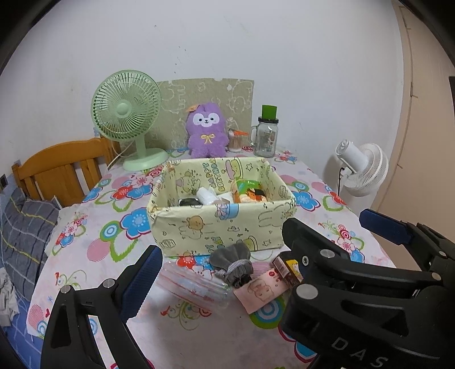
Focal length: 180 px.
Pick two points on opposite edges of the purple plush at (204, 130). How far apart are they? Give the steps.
True size ~ 12.7 cm
Edges: (187, 133), (224, 128)
Size in the image = sqrt((224 - 187)**2 + (133 - 128)**2) = 37 px
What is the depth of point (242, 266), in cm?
20.6
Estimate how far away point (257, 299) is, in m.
0.194
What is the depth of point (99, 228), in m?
0.290
